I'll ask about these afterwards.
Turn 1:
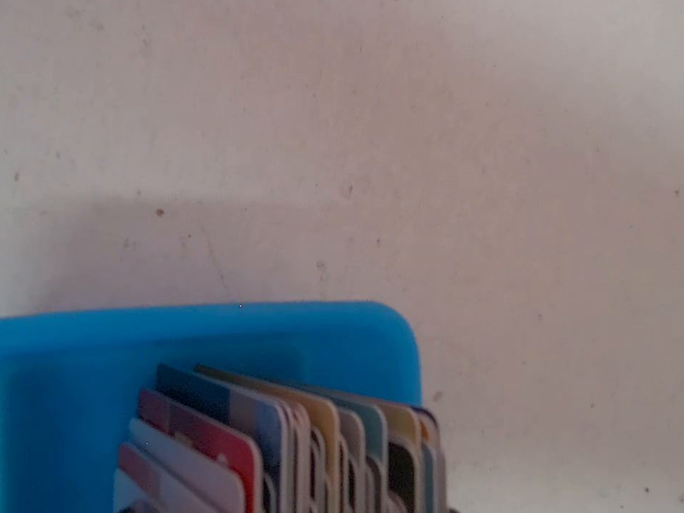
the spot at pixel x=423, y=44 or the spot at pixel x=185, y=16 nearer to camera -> the spot at pixel x=185, y=16
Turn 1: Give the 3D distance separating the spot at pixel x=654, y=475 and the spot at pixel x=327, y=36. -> 177 millimetres
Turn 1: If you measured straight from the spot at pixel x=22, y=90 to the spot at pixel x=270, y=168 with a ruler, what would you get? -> 64 millimetres
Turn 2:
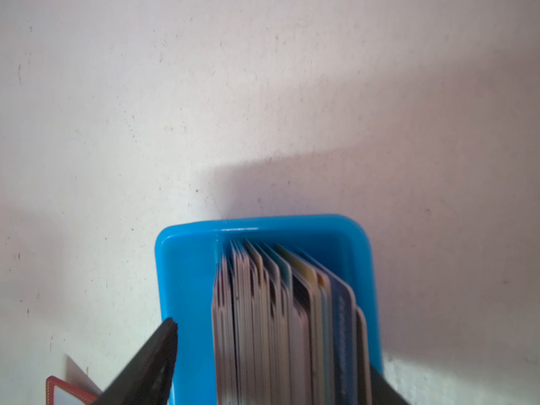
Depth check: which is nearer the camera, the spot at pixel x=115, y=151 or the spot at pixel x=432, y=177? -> the spot at pixel x=432, y=177
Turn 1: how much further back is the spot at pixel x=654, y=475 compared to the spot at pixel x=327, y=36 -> 40 millimetres
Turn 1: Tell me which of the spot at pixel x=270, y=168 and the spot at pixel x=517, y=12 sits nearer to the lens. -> the spot at pixel x=270, y=168
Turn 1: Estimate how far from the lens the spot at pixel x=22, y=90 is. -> 108 millimetres
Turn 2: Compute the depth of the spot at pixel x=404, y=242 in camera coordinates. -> 108 millimetres
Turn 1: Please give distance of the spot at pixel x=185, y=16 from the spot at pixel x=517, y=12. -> 112 millimetres
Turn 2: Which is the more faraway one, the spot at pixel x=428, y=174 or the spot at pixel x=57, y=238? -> the spot at pixel x=57, y=238
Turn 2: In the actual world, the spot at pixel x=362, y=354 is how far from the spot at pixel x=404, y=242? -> 57 millimetres
